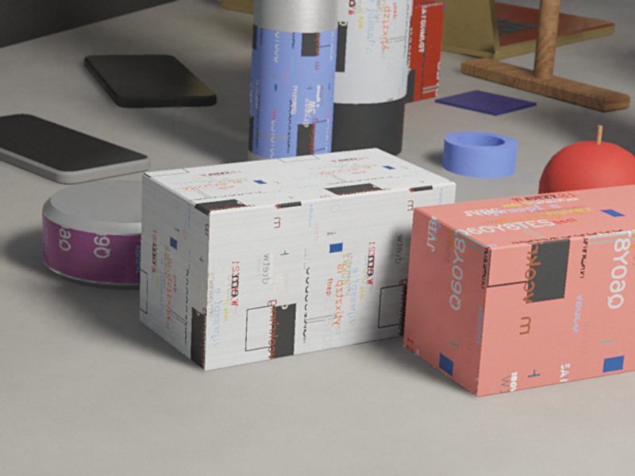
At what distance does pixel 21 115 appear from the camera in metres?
1.080

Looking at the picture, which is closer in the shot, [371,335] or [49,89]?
[371,335]

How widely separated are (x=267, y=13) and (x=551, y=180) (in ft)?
0.678

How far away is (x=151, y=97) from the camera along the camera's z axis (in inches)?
45.45

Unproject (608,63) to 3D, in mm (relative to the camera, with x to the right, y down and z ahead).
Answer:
(262, -158, 1415)

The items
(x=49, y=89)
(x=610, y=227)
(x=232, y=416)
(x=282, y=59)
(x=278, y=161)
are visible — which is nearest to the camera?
(x=232, y=416)

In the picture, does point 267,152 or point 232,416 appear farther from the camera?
point 267,152

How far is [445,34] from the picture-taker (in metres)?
1.415

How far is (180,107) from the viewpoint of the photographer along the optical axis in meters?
1.163

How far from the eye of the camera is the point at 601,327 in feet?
2.277

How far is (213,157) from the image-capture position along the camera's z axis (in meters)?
1.031

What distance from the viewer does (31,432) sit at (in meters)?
0.618

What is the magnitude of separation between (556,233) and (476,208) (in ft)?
0.149

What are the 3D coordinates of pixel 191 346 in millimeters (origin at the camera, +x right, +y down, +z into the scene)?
(-56, 48, 694)

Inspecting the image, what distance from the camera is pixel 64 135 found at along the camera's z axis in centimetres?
103.4

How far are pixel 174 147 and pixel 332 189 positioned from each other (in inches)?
14.17

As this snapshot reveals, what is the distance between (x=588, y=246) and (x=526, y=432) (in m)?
0.089
